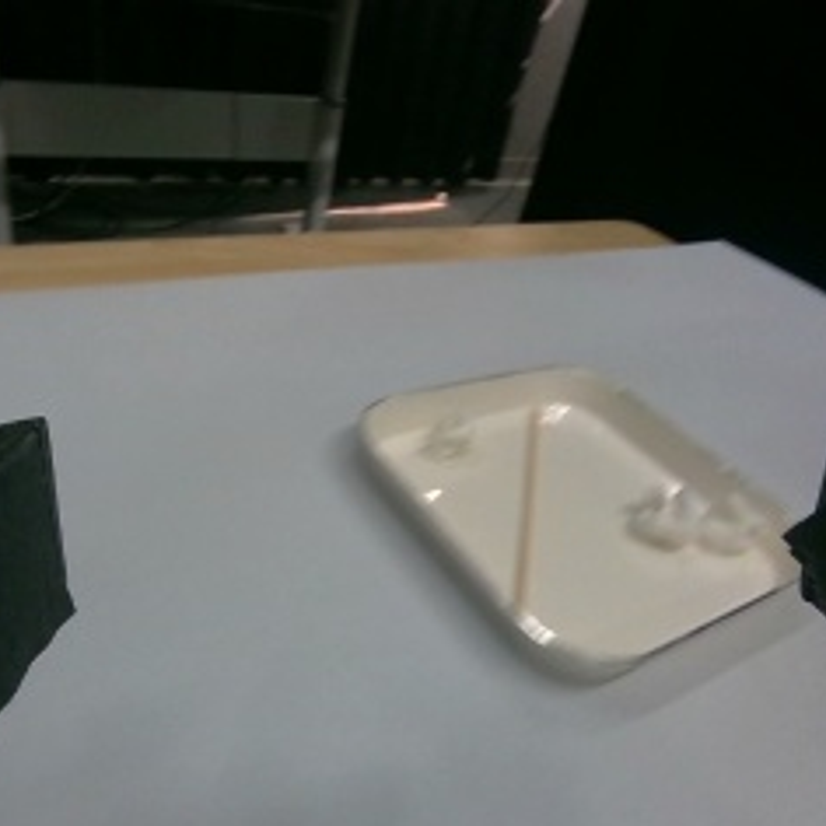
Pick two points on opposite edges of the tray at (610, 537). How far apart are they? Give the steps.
True size ≈ 14.3 cm
Opposite edges: (490, 378), (690, 631)
Size in pixels = sqrt((690 - 490)^2 + (631 - 378)^2) = 323 px
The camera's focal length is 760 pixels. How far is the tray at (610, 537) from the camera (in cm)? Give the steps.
Distance from the camera = focal length * true size / size in pixels = 760 * 14.3 / 323 = 33.6 cm
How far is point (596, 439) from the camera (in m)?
0.369
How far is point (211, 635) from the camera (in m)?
0.240
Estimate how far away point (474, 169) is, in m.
2.662
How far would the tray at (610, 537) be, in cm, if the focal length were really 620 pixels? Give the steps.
Distance from the camera = focal length * true size / size in pixels = 620 * 14.3 / 323 = 27.4 cm
